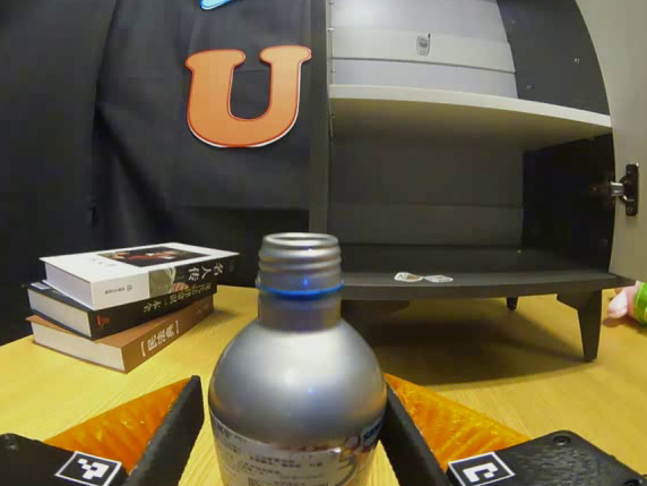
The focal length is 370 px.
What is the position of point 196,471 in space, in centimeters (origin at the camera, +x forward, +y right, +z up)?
(20.3, -8.8, -19.3)

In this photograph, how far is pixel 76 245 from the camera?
707 millimetres

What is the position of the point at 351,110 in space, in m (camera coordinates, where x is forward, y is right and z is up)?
(0.344, 0.030, 0.152)

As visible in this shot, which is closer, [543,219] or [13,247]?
[543,219]

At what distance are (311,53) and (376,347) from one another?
0.40 metres

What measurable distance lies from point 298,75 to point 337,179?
1.176ft

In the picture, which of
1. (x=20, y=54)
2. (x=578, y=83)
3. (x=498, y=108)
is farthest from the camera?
(x=20, y=54)

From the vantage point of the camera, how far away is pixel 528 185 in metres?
0.53

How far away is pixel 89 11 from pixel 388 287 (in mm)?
1005

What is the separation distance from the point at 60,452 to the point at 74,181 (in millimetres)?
827

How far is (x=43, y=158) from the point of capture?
59.9 centimetres

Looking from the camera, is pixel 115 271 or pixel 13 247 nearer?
pixel 115 271

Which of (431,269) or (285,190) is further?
(285,190)

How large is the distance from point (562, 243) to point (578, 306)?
133 millimetres

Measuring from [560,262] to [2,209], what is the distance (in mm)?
979

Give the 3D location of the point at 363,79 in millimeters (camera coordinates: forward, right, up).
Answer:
(552, 73, 310)

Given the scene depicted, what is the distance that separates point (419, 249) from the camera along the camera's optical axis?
0.52 metres

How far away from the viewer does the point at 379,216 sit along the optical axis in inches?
22.58

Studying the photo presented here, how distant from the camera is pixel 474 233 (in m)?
0.57

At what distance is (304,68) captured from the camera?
2.389 feet

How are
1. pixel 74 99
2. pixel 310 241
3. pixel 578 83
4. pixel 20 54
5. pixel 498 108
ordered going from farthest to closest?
pixel 74 99 → pixel 20 54 → pixel 578 83 → pixel 498 108 → pixel 310 241

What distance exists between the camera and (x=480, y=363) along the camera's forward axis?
1.303 ft

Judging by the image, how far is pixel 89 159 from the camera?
716 mm
